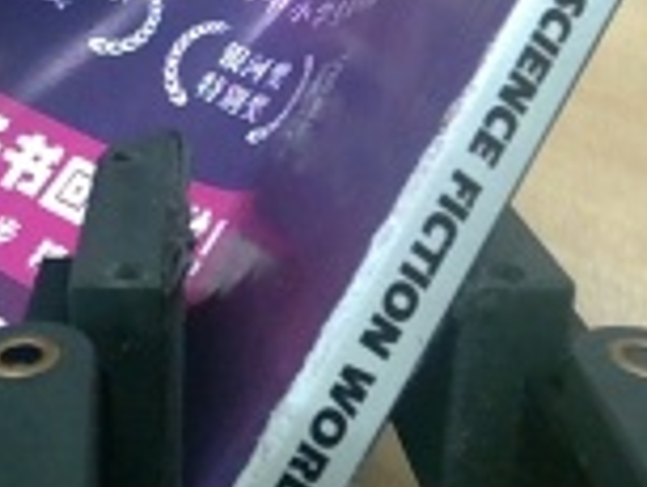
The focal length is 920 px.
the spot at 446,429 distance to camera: 7.9 cm
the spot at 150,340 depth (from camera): 7.3 cm
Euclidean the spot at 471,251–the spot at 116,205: 3.4 cm
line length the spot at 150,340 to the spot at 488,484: 3.1 cm
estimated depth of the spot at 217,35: 15.9 cm
